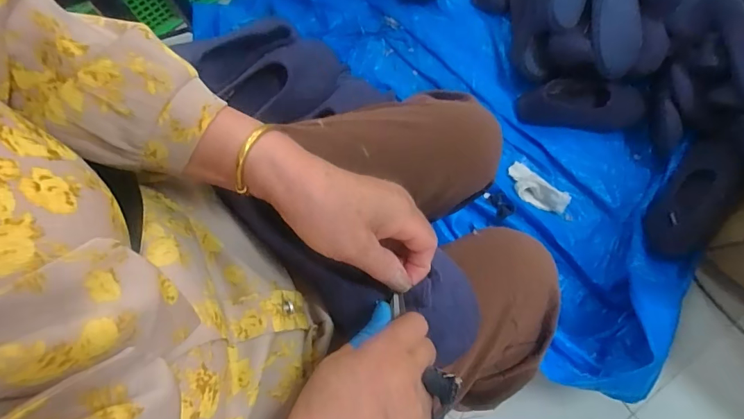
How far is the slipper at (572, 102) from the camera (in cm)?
88.1
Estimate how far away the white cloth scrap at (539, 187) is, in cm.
85.7
